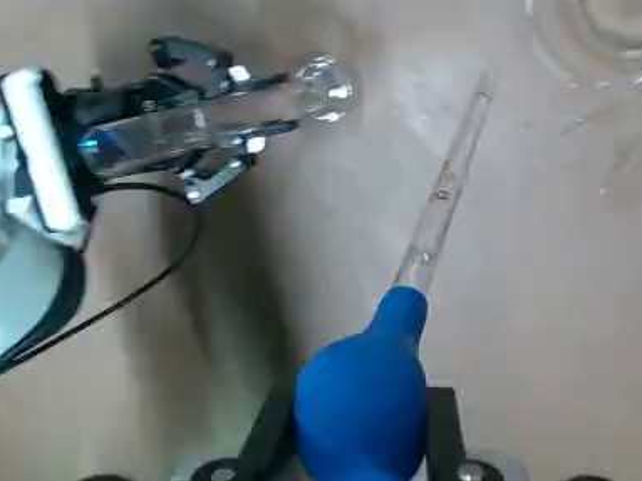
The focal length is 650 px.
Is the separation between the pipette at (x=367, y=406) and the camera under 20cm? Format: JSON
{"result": true}

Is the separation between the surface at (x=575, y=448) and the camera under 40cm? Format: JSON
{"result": false}

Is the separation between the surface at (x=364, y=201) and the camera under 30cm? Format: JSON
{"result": false}

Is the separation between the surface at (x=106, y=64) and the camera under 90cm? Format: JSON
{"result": true}

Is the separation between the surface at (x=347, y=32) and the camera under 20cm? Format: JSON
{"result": false}

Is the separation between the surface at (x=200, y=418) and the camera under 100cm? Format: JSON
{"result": true}

